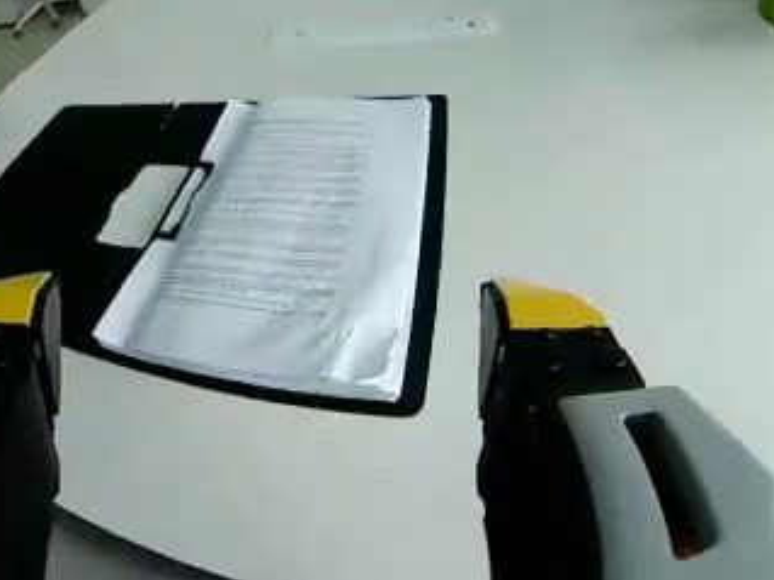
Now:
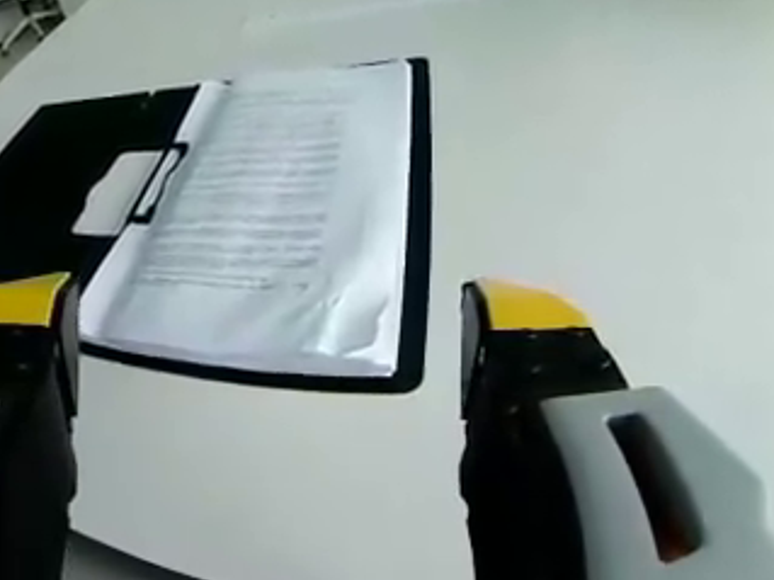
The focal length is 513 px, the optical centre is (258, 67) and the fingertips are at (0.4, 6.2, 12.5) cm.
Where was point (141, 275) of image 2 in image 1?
[167, 292]
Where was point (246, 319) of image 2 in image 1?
[267, 341]
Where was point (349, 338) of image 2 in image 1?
[360, 366]
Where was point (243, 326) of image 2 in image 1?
[264, 347]
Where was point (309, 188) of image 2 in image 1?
[330, 219]
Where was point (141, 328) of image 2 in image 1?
[166, 343]
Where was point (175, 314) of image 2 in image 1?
[199, 331]
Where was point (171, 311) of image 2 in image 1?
[195, 328]
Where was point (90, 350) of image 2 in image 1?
[118, 359]
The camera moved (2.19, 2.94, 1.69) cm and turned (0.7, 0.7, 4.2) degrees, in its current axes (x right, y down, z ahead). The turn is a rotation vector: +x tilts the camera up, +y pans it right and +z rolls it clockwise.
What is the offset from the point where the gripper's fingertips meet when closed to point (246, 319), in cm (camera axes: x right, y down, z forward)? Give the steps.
In image 1: (267, 341)
Lens distortion: too large to triangulate
Depth by eye: about 27.1 cm
Right of the camera: about -0.7 cm
Down from the camera: about 14.6 cm
Offset = (right, down, depth) - fingertips = (-0.7, 14.6, 27.1) - (0.4, 6.2, 12.5) = (-1.1, 8.4, 14.6) cm
Between the fingers? no
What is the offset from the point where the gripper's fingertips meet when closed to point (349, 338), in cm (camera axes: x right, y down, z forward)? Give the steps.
In image 1: (360, 366)
Lens distortion: too large to triangulate
Depth by eye: about 24.0 cm
Right of the camera: about 4.8 cm
Down from the camera: about 14.3 cm
Offset = (right, down, depth) - fingertips = (4.8, 14.3, 24.0) - (0.4, 6.2, 12.5) = (4.4, 8.1, 11.5) cm
Between the fingers? no
